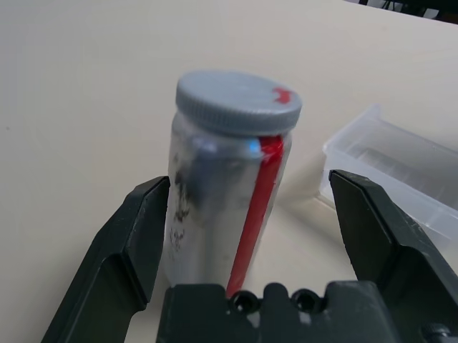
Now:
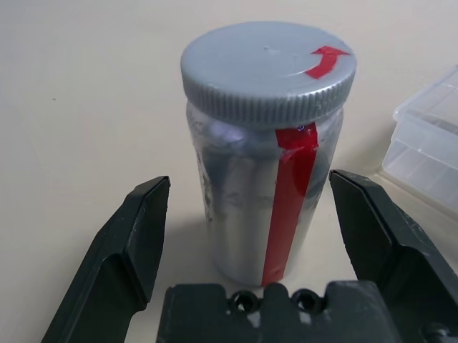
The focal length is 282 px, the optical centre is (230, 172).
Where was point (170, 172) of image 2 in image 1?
hidden
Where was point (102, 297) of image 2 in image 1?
on the gripper
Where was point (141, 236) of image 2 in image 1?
on the gripper
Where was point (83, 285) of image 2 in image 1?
on the gripper
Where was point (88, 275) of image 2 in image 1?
on the gripper
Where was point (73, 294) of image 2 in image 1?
on the gripper
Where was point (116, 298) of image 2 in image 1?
on the gripper
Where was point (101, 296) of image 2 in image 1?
on the gripper
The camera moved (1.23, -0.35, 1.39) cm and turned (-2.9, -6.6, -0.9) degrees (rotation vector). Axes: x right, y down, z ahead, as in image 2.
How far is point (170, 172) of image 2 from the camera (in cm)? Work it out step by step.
Match in image 1: hidden, so can't triangulate
Estimated depth ≈ 21.3 cm
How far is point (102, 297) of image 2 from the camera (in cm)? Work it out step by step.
Match in image 1: it moves with the camera, so can't triangulate
Estimated depth ≈ 7.3 cm
